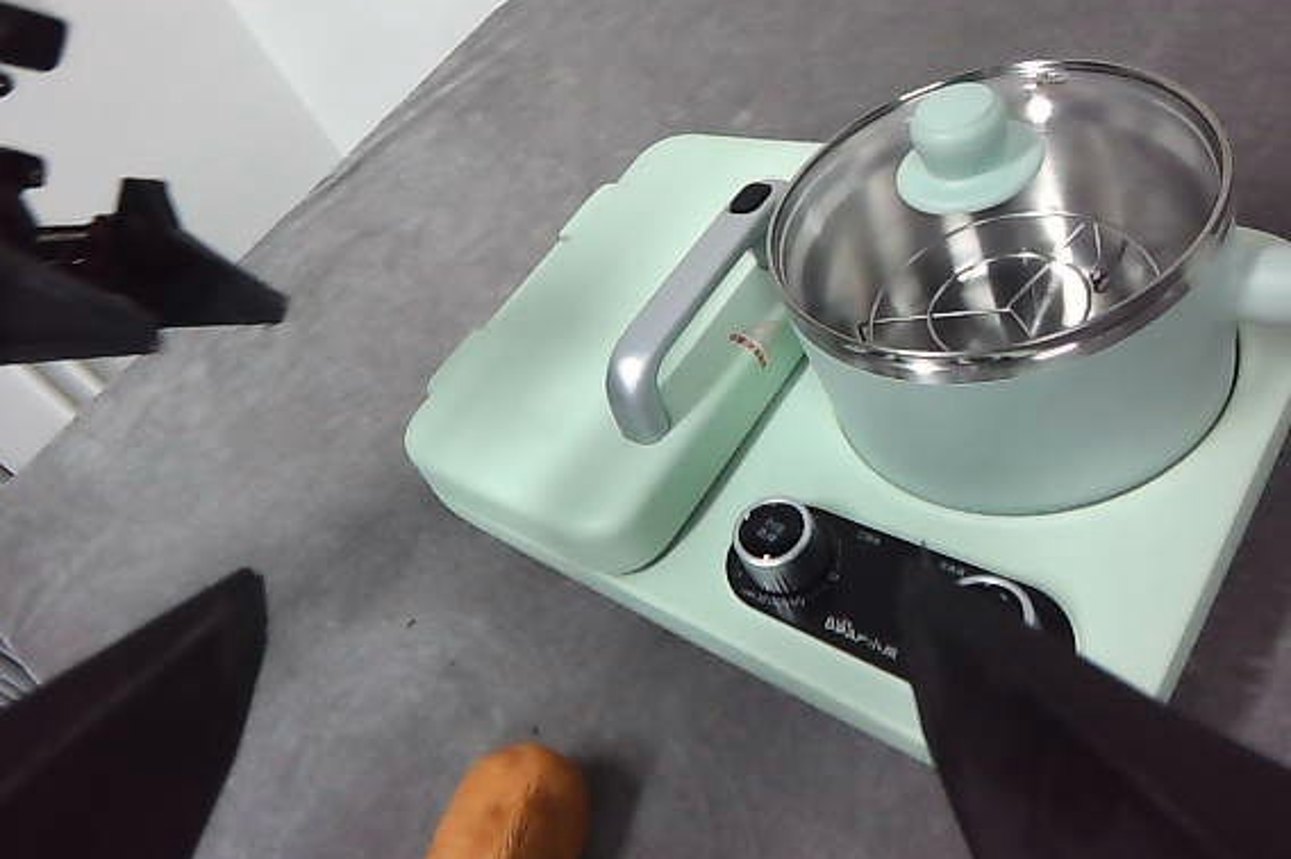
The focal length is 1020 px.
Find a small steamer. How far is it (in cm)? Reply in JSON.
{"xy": [1030, 392], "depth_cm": 33.1}
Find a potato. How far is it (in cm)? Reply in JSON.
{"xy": [501, 826], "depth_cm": 40.0}
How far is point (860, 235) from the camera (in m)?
0.406
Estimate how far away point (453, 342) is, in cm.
72.0
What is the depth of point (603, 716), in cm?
46.6
